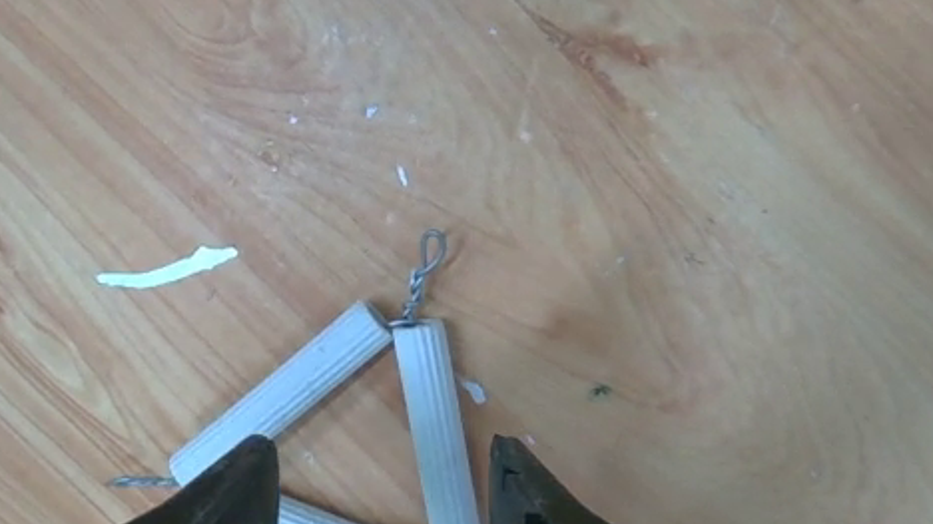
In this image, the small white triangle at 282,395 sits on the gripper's left.
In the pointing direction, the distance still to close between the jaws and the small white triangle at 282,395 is 0.025 m.
